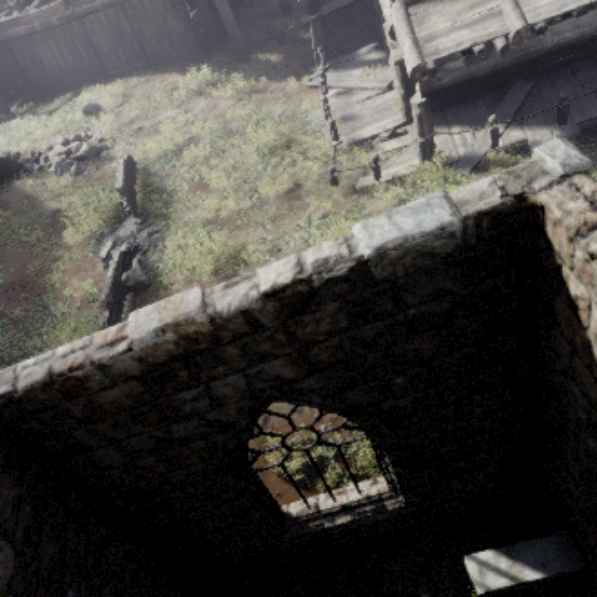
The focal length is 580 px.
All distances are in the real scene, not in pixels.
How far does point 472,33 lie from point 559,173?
11254 millimetres

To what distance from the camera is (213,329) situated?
5.10 m

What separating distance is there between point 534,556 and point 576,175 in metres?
4.73

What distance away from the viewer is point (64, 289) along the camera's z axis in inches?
586

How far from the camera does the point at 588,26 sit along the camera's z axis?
46.9 feet

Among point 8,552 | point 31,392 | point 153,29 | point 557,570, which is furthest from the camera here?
point 153,29

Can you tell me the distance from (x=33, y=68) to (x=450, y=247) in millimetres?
28099

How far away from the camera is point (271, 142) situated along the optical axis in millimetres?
18537

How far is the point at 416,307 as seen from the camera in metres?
5.46

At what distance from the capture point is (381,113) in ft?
60.8

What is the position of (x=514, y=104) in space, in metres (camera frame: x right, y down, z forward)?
(5.38, -4.93, 16.60)

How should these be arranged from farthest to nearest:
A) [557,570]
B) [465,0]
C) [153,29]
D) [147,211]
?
[153,29] > [147,211] > [465,0] > [557,570]

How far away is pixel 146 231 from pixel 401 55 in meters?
7.86

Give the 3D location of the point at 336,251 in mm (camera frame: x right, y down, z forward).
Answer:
(281, -384, 5085)

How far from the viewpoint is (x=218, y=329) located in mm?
5111

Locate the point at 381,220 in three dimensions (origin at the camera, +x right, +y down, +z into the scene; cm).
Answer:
(65, -63, 510)

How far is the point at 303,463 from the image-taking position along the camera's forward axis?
10.1m

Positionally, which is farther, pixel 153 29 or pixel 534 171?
pixel 153 29

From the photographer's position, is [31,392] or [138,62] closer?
[31,392]

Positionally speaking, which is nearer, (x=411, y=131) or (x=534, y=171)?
(x=534, y=171)

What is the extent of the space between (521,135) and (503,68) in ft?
6.26

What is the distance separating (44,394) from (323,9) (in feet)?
75.1

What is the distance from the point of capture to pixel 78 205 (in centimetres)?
1727
